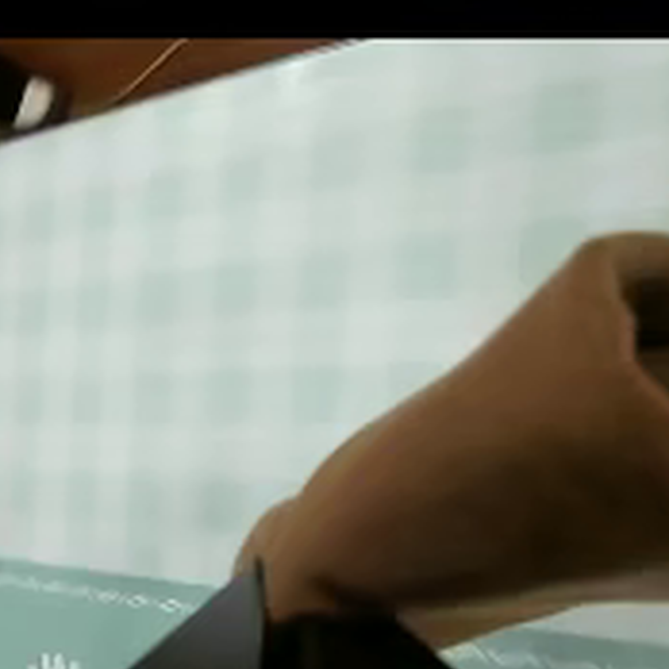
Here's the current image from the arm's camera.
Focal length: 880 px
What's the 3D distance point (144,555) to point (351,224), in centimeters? ~30.5 cm.
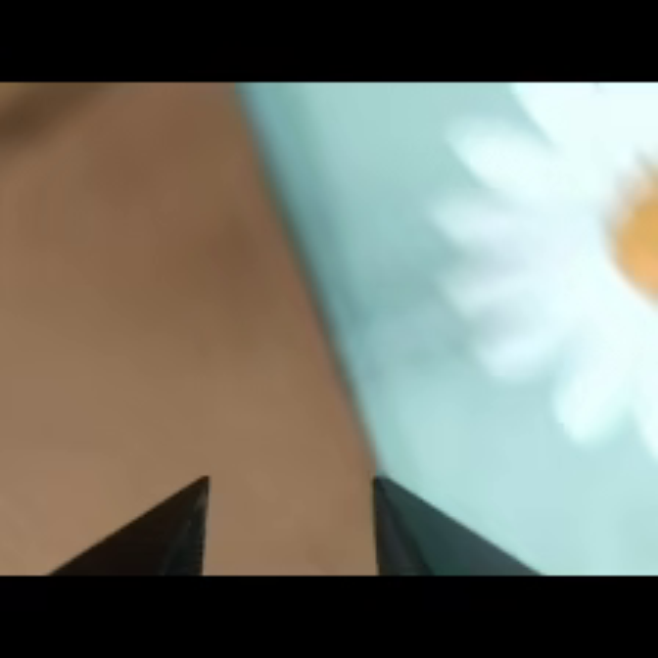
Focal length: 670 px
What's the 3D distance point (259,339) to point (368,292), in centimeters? ~4.6 cm.
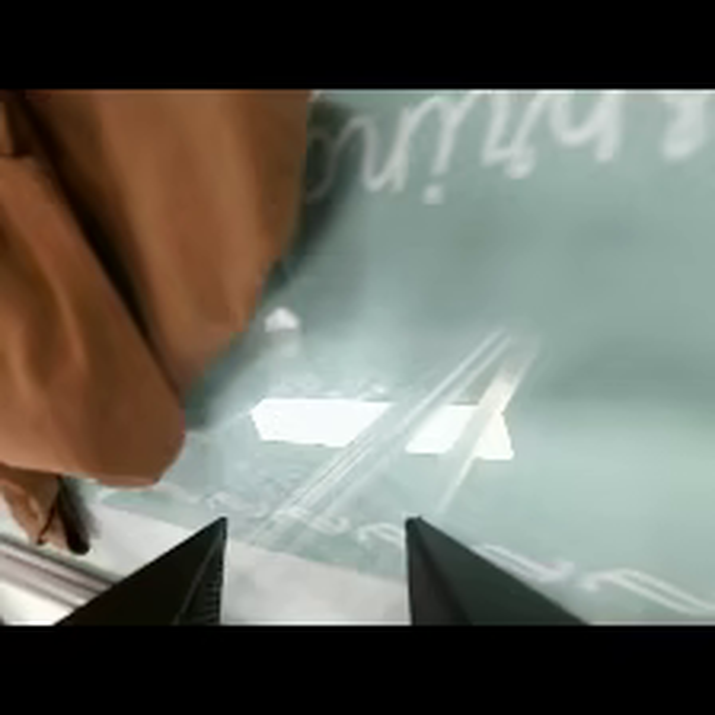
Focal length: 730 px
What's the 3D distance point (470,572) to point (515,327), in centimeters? ~5.4 cm.
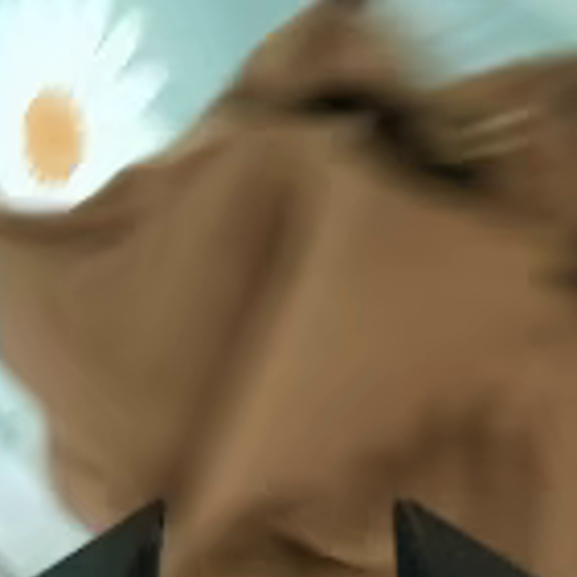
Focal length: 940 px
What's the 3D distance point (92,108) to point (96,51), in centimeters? ~2.2 cm.
